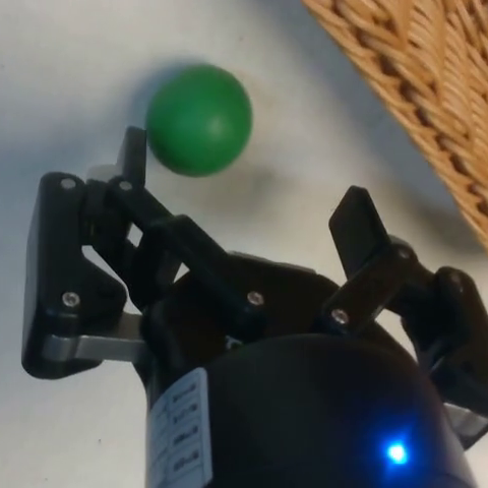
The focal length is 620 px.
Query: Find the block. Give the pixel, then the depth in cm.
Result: I'd need a view that shows the block, and this one doesn't.
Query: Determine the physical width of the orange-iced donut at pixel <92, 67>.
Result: This image doesn't seem to have an orange-iced donut in it.
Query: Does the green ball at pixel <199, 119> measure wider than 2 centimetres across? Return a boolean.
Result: True
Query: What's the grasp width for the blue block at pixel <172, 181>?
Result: I don't see the blue block anywhere in the frame.
